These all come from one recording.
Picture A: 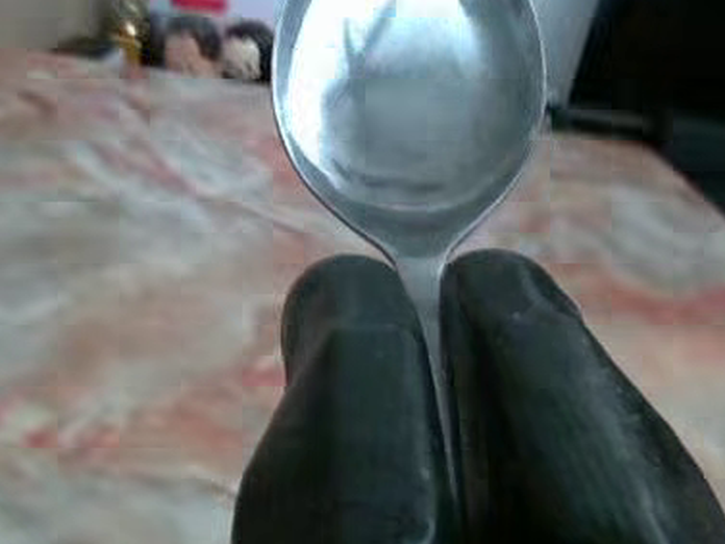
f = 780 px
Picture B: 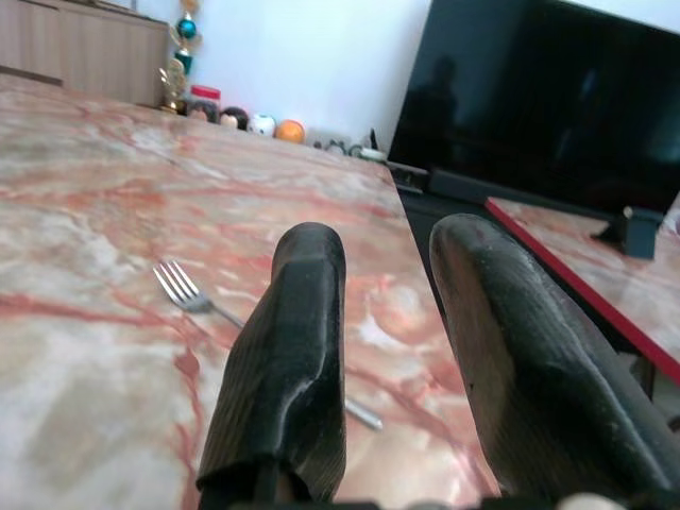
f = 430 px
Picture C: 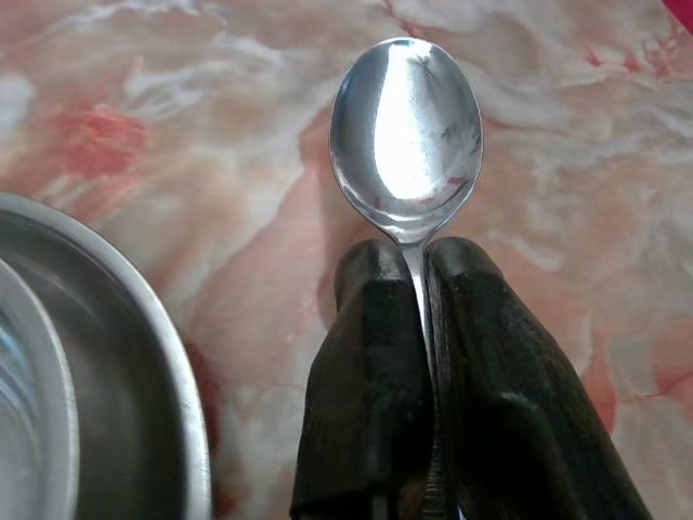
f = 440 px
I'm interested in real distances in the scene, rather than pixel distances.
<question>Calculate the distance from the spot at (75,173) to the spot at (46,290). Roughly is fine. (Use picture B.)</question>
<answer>0.25 m.</answer>
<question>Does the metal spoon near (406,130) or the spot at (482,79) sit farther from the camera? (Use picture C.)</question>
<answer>The spot at (482,79).</answer>
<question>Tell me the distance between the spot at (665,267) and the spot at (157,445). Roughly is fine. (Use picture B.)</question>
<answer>0.83 m.</answer>
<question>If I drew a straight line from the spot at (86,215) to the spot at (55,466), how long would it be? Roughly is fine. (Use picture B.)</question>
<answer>0.28 m.</answer>
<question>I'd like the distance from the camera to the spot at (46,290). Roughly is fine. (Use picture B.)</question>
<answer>0.29 m.</answer>
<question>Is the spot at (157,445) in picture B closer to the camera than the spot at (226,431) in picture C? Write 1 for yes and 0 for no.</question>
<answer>0</answer>
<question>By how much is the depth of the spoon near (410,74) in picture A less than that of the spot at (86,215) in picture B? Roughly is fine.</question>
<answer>0.28 m.</answer>
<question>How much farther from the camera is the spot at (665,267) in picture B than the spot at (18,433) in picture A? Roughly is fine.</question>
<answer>0.43 m.</answer>
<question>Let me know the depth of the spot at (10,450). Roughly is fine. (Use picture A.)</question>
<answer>0.27 m.</answer>
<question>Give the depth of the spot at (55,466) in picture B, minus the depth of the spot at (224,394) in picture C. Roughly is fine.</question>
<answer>0.04 m.</answer>
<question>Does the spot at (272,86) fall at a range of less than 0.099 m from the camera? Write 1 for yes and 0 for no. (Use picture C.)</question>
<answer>0</answer>
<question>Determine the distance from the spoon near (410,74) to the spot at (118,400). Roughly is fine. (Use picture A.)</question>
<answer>0.24 m.</answer>
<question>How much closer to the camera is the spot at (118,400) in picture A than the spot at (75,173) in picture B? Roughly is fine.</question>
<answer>0.17 m.</answer>
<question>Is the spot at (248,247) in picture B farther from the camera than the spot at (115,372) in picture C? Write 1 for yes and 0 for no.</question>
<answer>1</answer>
